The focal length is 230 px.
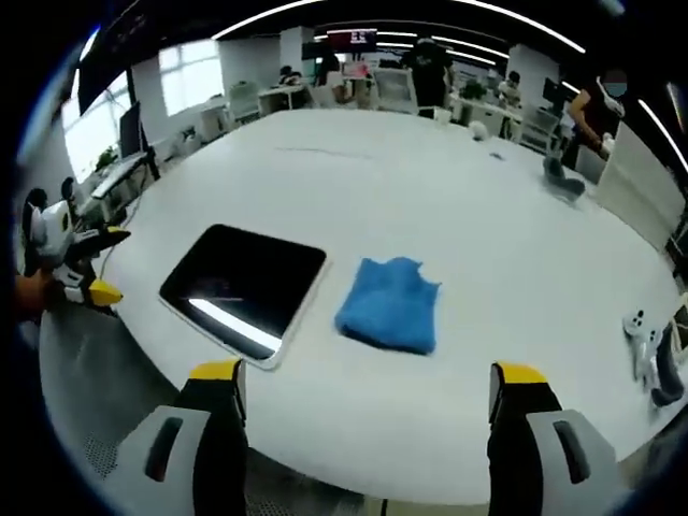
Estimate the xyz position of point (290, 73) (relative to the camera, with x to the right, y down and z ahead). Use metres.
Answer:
(-1.451, -4.016, 3.408)

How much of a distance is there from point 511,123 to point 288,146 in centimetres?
263.7

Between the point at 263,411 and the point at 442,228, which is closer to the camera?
the point at 263,411

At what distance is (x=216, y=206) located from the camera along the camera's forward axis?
1.244 ft

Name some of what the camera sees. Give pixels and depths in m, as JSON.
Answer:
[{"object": "blue cleaning cloth", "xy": [389, 305], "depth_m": 0.222}]

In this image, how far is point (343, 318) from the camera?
214 millimetres

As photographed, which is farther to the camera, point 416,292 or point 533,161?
point 533,161

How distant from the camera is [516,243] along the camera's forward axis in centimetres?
31.5

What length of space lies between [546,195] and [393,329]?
611 mm

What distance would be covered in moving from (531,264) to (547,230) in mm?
150

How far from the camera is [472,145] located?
648 millimetres

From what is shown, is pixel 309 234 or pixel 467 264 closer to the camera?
pixel 467 264

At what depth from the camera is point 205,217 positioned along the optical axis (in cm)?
35.8

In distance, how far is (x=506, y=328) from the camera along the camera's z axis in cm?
21.9

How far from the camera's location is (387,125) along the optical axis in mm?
738

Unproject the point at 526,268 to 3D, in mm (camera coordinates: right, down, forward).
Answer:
(256, 9, 280)

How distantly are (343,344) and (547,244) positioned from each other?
0.403 meters

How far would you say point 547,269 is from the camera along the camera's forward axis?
278 mm
